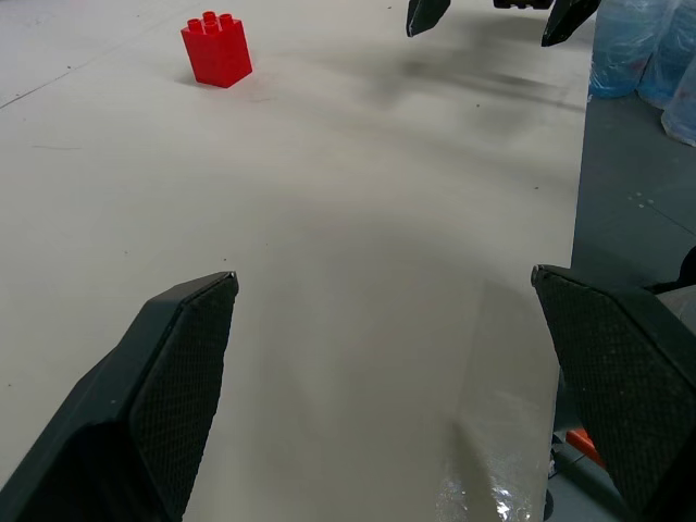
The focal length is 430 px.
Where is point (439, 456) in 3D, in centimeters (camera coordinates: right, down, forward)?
(2.8, 6.1, 13.2)

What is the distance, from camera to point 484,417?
0.14 m

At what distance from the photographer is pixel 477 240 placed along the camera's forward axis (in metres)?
0.20

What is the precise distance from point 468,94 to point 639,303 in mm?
250

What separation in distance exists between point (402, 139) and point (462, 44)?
0.490ft

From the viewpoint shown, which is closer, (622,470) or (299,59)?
(622,470)

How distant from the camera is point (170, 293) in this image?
82mm

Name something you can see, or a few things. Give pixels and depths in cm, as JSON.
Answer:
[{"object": "red cube", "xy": [216, 48], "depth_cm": 28.8}]

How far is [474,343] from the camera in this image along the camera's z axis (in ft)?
0.52

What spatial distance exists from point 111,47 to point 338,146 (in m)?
0.28

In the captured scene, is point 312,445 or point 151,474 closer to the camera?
point 151,474

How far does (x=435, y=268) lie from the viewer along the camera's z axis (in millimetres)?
184

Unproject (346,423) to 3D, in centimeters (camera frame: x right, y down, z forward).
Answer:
(-0.1, 5.3, 13.9)

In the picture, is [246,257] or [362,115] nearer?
[246,257]

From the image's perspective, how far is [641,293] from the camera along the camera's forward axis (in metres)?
0.07

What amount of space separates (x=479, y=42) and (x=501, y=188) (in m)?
0.19

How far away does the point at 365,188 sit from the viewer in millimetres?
224

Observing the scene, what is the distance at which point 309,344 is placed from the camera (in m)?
0.16
